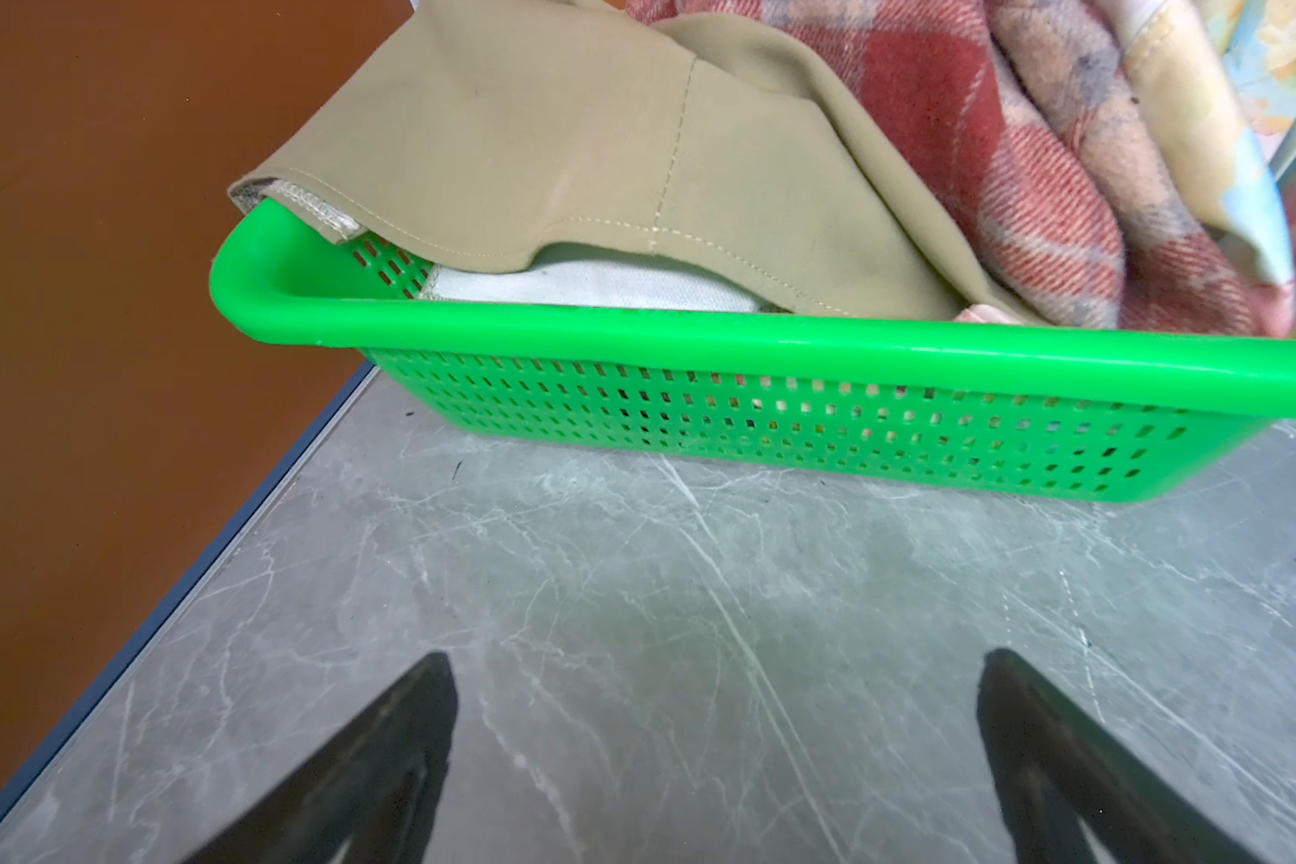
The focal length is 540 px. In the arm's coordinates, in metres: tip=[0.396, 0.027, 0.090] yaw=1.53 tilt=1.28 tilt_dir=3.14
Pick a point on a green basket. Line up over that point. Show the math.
Green basket: at (785, 400)
Spot straight below the gripper: (747, 792)
Gap right in the picture: about 0.019 m
Gap up in the picture: about 0.077 m
Picture right, in the arm's axes = (cos(yaw), sin(yaw)) = (cos(1.53), sin(1.53)) = (0.041, 0.999)
Picture up, in the arm's axes = (-sin(yaw), cos(yaw)) = (-0.999, 0.041)
Move = gap right * picture right + gap up * picture up = 0.019 * (0.041, 0.999) + 0.077 * (-0.999, 0.041) = (-0.076, 0.022) m
New position = tip + move = (0.396, 0.027) + (-0.076, 0.022) = (0.320, 0.049) m
Distance to move = sqrt((-0.076)^2 + 0.022^2) = 0.079 m
Lined up before the move (within 0.02 m)? 0.079 >= 0.02, so no
